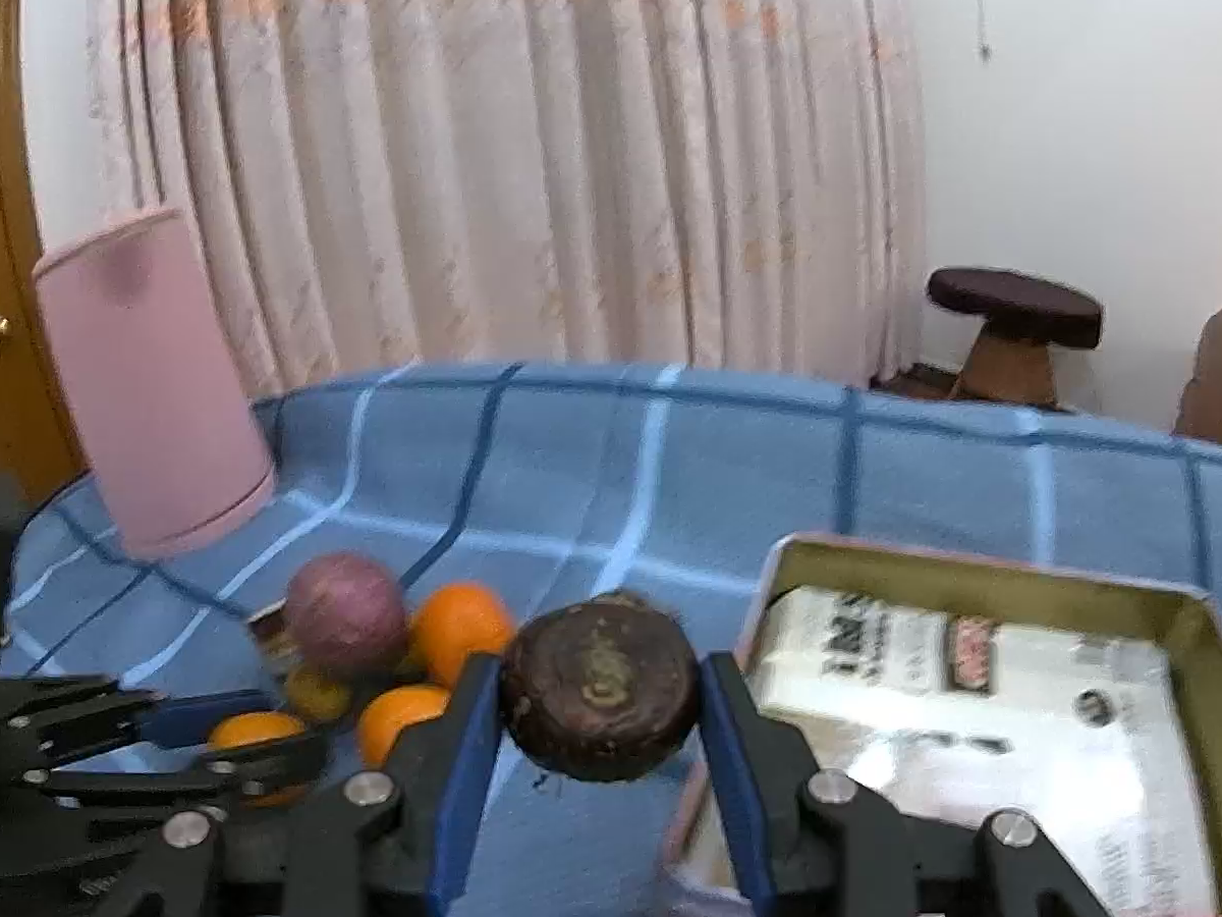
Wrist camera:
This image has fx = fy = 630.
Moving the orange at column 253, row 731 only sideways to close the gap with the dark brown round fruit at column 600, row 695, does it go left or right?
Right
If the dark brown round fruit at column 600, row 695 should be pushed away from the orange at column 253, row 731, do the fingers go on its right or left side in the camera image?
Left
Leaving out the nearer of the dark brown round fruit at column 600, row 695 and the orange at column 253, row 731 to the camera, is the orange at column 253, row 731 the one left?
Yes
